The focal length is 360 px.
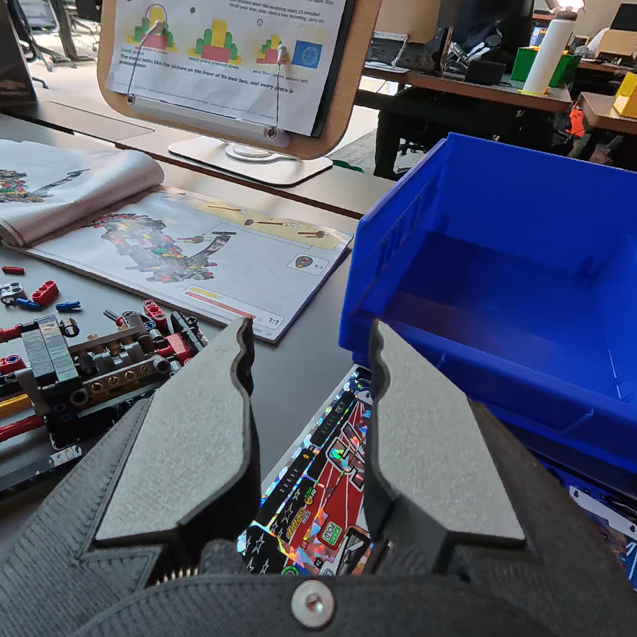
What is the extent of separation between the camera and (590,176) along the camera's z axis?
0.367 m

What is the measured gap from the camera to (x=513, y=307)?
339 mm

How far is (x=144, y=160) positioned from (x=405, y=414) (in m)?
0.465

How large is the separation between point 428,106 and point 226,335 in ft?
5.592

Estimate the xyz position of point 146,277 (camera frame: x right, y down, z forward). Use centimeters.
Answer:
(-14.4, -3.2, 30.5)

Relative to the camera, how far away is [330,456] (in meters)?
0.196

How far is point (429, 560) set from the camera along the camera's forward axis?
0.061 metres

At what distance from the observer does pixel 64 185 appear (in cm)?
38.5

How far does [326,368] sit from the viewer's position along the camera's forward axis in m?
0.251

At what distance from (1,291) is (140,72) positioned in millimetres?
355

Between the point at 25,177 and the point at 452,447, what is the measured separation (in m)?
0.507

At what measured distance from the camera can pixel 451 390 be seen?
0.096 m

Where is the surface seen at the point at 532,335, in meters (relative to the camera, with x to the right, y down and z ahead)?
(0.182, 0.016, 0.309)

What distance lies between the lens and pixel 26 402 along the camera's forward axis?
173 mm

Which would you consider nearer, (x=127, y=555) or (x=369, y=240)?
(x=127, y=555)

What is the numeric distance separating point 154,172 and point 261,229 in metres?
0.158

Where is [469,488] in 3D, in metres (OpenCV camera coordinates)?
(0.030, 0.034, 0.068)

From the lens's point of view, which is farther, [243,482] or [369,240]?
[369,240]

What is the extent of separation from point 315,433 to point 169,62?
0.494 metres

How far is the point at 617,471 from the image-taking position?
0.210 metres

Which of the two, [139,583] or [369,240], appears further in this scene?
[369,240]
